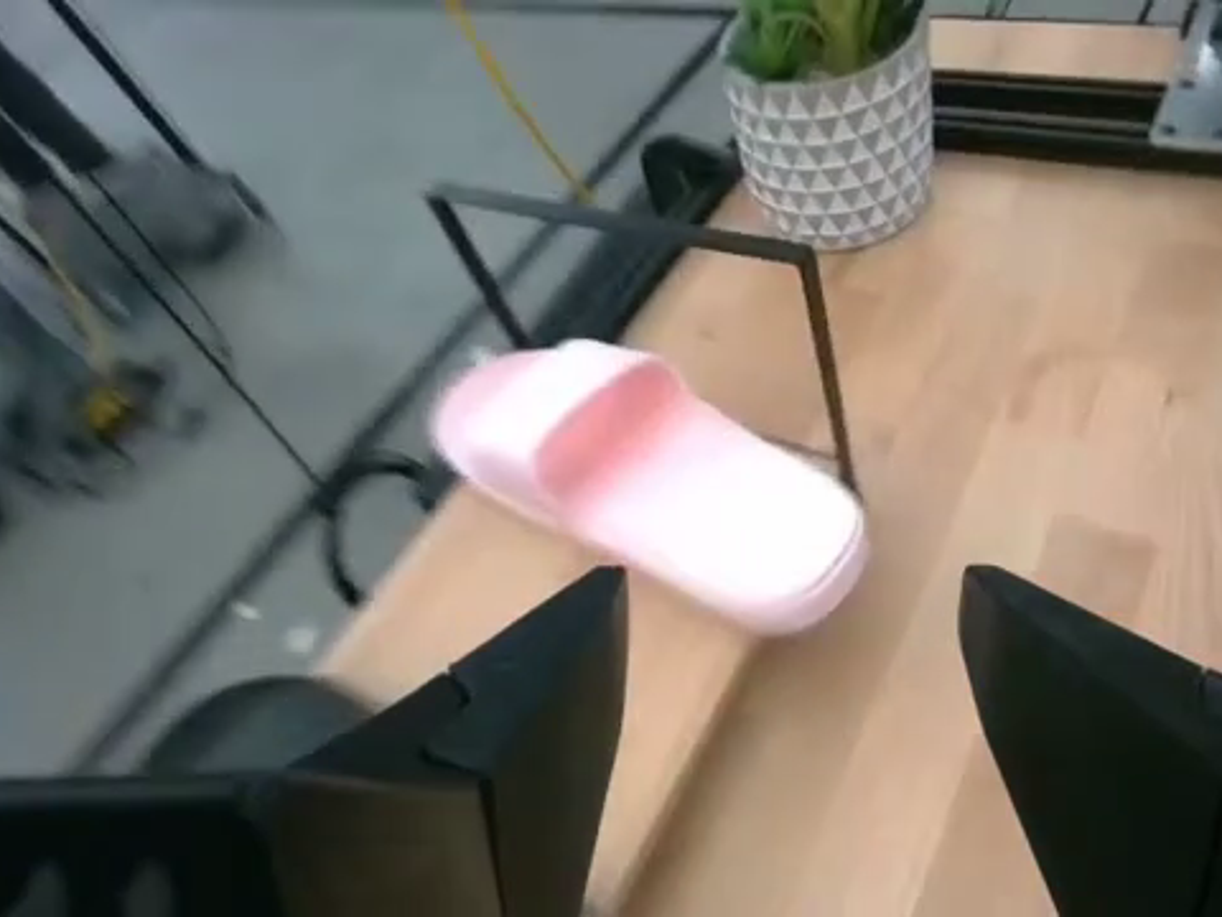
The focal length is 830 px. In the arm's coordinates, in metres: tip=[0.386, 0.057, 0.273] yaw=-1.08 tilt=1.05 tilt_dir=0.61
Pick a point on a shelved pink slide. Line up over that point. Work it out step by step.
Shelved pink slide: at (658, 485)
Where the gripper would land: below the picture
Gap right in the picture ≈ -0.087 m
Gap up in the picture ≈ 0.188 m
Picture right, in the arm's axes = (cos(yaw), sin(yaw)) = (cos(-1.08), sin(-1.08)) = (0.471, -0.882)
Picture up, in the arm's axes = (-sin(yaw), cos(yaw)) = (0.882, 0.471)
Move = gap right × picture right + gap up × picture up = -0.087 × (0.471, -0.882) + 0.188 × (0.882, 0.471) = (0.125, 0.165) m
New position = tip + move = (0.386, 0.057) + (0.125, 0.165) = (0.511, 0.222) m
Length of the move = √(0.125² + 0.165²) = 0.207 m
Lined up to begin with (within 0.02 m)? 0.207 ≥ 0.02, so no
